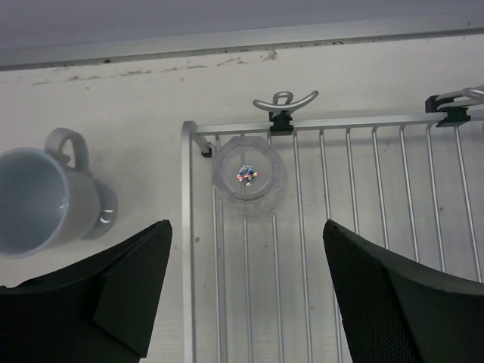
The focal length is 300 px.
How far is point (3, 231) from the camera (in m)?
0.240
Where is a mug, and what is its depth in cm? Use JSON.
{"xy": [49, 198], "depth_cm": 27.4}
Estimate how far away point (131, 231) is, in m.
0.316
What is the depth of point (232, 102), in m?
0.328
